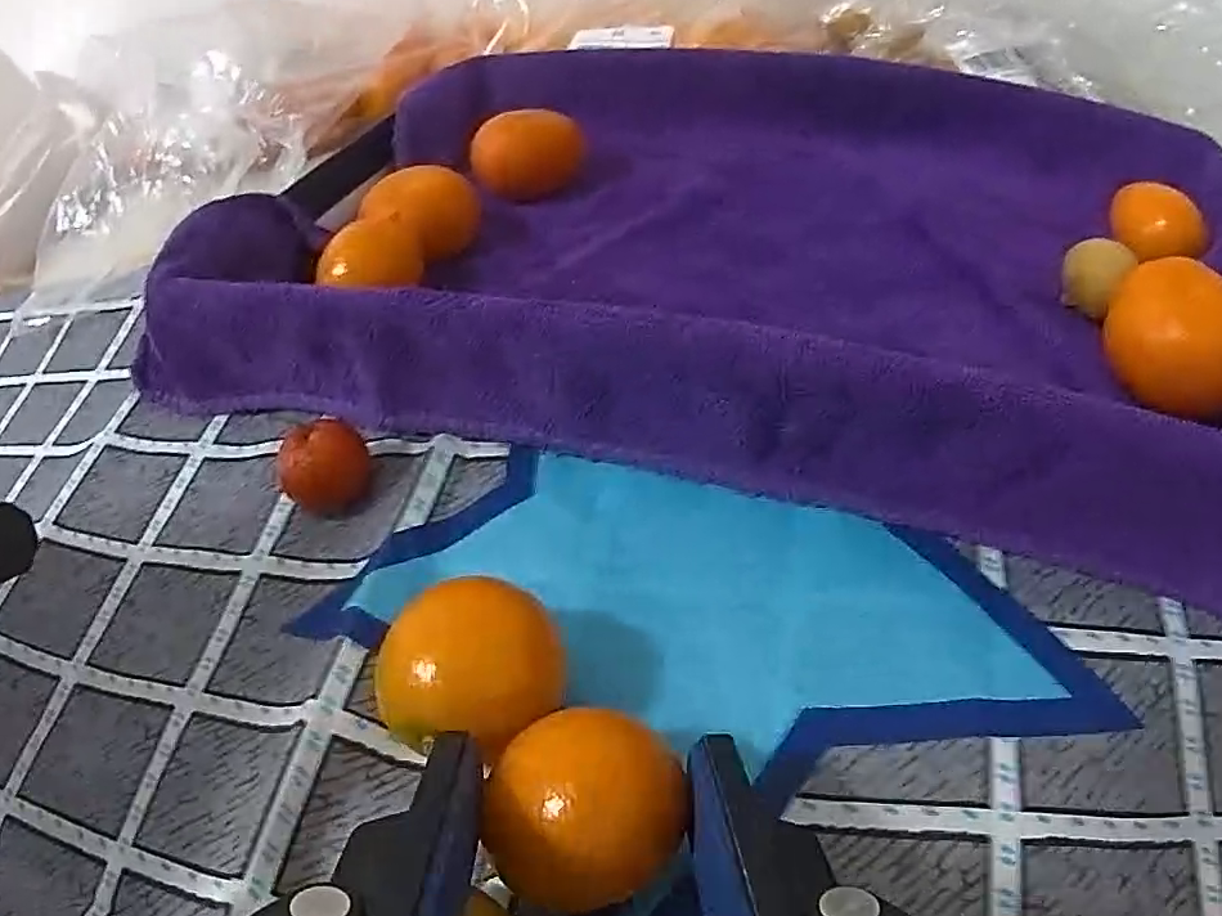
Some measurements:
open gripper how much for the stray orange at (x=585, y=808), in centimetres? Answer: approx. 3.0 cm
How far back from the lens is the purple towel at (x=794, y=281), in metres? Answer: approx. 0.213 m
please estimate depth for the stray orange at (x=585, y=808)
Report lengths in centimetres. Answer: approx. 10.2 cm
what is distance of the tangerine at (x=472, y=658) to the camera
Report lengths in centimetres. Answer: approx. 12.6 cm
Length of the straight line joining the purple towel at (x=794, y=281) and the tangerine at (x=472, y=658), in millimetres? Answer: approx. 151 mm
